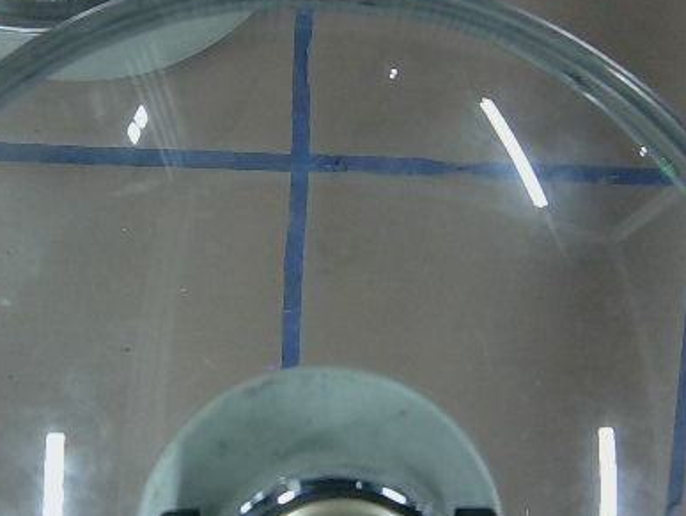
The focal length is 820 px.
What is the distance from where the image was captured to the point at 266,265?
1.543 feet

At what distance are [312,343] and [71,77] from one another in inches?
11.83

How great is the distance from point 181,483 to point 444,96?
35.7 centimetres

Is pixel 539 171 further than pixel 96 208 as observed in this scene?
Yes

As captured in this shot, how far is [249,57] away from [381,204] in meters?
0.112

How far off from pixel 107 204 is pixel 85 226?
0.017 metres

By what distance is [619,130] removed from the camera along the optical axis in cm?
21.1

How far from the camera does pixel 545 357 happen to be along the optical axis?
1.638 feet

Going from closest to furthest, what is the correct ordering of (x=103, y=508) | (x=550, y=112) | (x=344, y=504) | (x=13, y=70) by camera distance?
(x=344, y=504), (x=13, y=70), (x=103, y=508), (x=550, y=112)

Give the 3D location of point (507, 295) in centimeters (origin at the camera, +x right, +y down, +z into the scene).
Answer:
(9.5, 2.2, 49.2)

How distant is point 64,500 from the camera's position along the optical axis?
0.430 m

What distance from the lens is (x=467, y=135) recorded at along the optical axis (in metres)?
0.480

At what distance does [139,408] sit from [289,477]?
34.3 cm

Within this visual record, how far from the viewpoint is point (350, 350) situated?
0.482 m

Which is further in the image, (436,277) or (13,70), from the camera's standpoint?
(436,277)

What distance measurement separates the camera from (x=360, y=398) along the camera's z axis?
0.532ft

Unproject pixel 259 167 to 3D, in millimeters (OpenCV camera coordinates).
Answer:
(-47, -51, 465)

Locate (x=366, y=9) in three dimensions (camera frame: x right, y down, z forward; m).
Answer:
(0.005, -0.061, 0.203)

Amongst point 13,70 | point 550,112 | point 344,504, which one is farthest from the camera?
point 550,112

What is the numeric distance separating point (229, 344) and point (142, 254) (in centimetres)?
7.2

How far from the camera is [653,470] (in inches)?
20.32

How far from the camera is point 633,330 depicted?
1.658 feet

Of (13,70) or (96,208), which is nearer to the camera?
(13,70)
